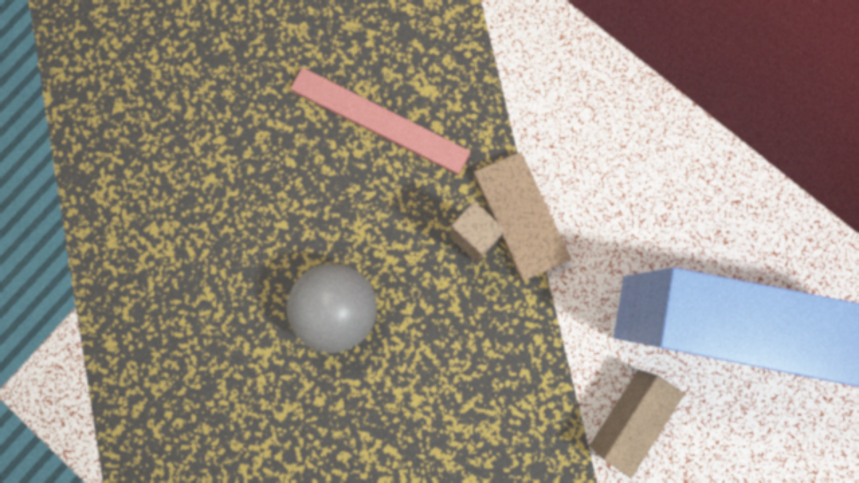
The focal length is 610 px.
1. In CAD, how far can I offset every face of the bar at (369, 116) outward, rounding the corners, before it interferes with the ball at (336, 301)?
4.3 inches
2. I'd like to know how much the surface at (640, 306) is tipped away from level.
90°
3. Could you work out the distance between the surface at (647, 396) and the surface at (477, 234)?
6.6 inches
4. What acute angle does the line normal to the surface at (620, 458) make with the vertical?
0°
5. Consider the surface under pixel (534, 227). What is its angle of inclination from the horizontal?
0°
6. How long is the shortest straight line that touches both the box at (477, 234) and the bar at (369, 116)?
1.4 inches
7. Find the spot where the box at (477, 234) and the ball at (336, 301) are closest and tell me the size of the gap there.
2.8 inches
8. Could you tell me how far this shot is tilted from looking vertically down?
6°
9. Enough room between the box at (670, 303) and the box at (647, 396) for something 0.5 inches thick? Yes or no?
yes
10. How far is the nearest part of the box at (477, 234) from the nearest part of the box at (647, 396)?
5.9 inches
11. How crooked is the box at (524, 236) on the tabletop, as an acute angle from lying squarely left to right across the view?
67°
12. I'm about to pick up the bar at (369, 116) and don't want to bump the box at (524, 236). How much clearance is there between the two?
0.4 inches
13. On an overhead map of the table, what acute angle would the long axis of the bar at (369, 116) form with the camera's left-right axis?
27°
